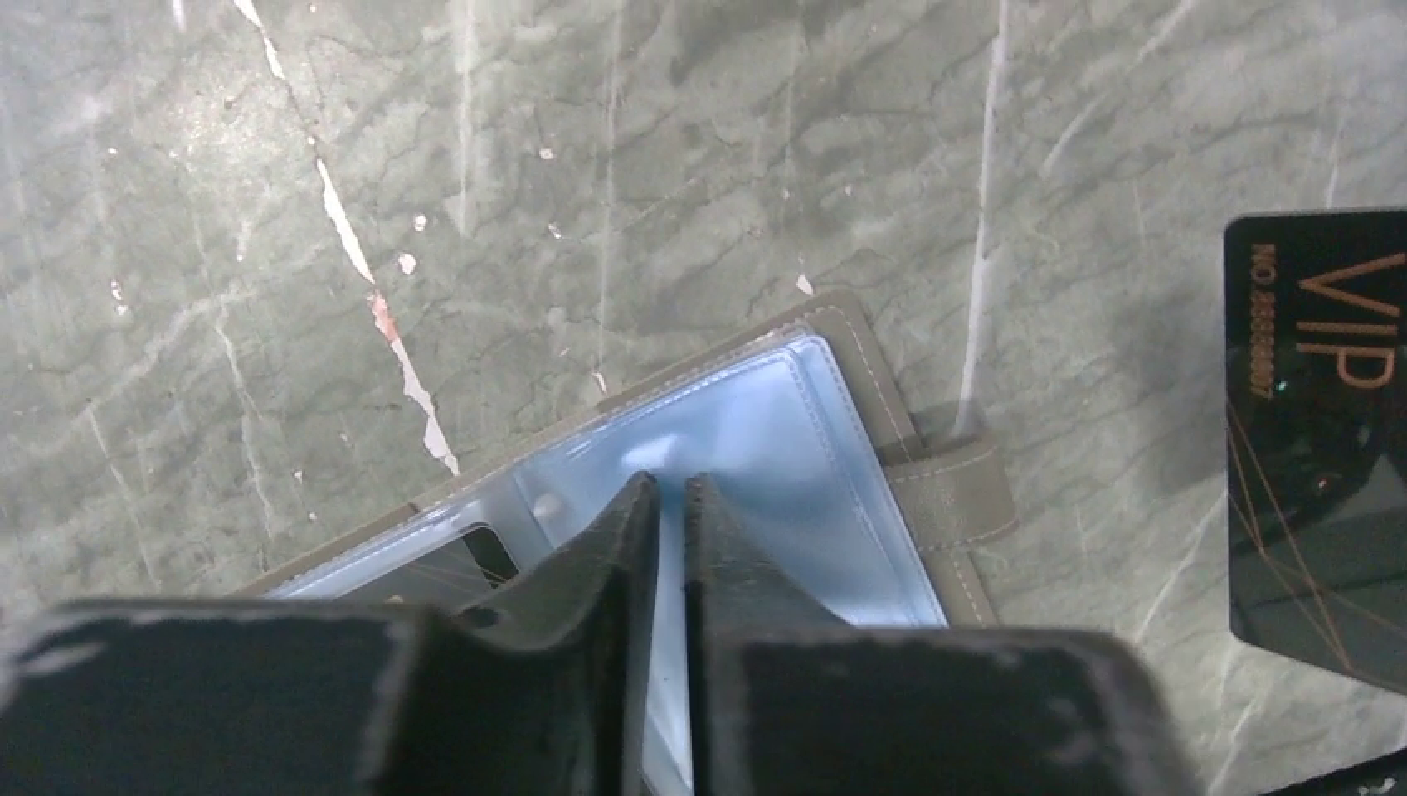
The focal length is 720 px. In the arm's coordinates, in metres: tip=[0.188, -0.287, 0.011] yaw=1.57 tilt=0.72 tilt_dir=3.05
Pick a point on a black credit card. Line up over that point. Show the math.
Black credit card: at (1316, 264)
Going straight down, the gripper lands at: (671, 476)
Error right in the image ≈ 0.084 m
Error up in the image ≈ 0.046 m
Image right, in the arm's axes = (cos(yaw), sin(yaw)) = (cos(1.57), sin(1.57)) = (0.001, 1.000)
Image up, in the arm's axes = (-sin(yaw), cos(yaw)) = (-1.000, 0.001)
Move = error right × image right + error up × image up = 0.084 × (0.001, 1.000) + 0.046 × (-1.000, 0.001) = (-0.046, 0.084) m
New position = tip + move = (0.188, -0.287) + (-0.046, 0.084) = (0.142, -0.203) m
Distance to move = √((-0.046)² + 0.084²) = 0.096 m
Lined up before moving (within 0.02 m)? 0.096 ≥ 0.02, so no
